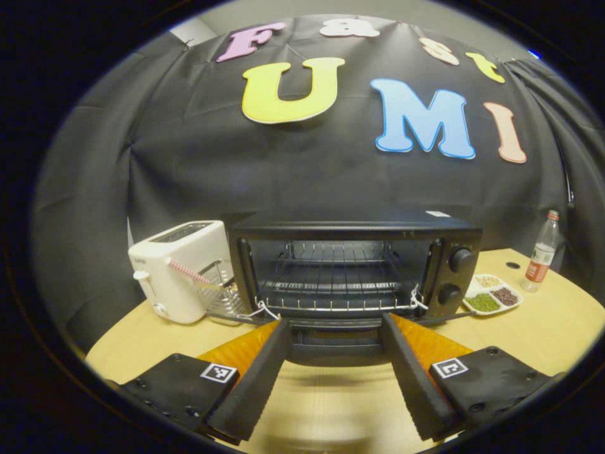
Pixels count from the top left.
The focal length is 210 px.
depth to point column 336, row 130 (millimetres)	521
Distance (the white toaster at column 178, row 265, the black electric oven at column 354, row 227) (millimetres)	290
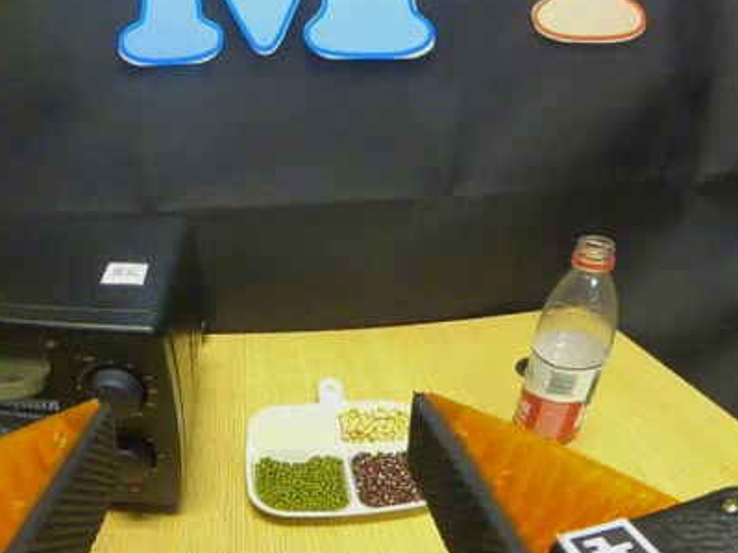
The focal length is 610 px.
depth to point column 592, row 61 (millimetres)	644
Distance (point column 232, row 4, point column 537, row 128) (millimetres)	379
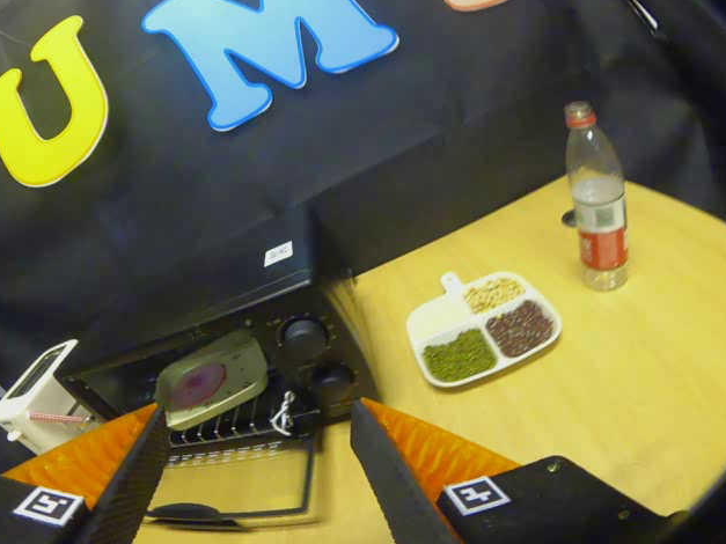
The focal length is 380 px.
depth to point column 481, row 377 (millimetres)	353
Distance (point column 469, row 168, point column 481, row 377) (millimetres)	381
